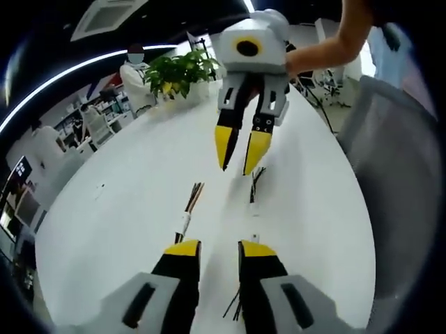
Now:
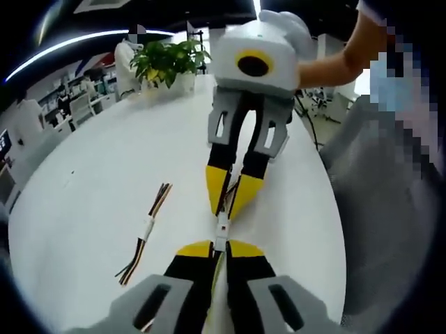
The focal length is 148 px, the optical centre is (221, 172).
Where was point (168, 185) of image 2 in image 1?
[201, 184]
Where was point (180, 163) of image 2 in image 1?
[208, 164]
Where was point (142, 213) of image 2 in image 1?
[178, 211]
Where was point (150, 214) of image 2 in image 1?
[186, 211]
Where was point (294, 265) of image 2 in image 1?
[324, 243]
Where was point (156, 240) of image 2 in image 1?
[193, 233]
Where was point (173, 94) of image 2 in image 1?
[190, 104]
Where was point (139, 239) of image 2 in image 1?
[177, 234]
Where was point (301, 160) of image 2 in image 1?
[320, 147]
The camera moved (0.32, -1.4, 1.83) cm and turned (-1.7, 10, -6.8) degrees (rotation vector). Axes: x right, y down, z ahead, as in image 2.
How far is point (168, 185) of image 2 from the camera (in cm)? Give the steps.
In image 1: (201, 184)
Lens distortion: small
Corrected for the turn = (201, 184) rotated by (1.7, -10, 6.8) degrees = (173, 176)
Shift in y = 176 - 185 = -9 px, too small to triangulate
Depth by eye ≈ 21.4 cm
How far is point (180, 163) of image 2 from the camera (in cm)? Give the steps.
In image 1: (208, 164)
Lens distortion: small
Corrected for the turn = (208, 164) rotated by (1.7, -10, 6.8) degrees = (183, 156)
Shift in y = 156 - 163 = -7 px, too small to triangulate
Depth by eye ≈ 25.2 cm
